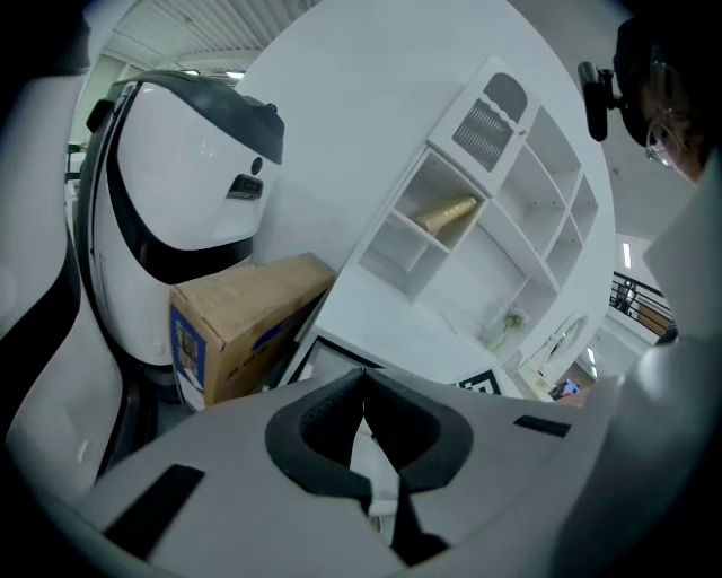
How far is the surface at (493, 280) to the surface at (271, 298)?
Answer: ~114.4 centimeters
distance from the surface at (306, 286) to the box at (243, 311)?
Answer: ~24.9 centimeters
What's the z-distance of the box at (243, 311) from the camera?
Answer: ~29.3 centimeters
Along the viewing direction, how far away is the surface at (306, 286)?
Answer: ~53.0 centimeters
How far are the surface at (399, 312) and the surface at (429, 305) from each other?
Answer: ~46.7 centimeters
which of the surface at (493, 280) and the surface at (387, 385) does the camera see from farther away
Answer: the surface at (493, 280)
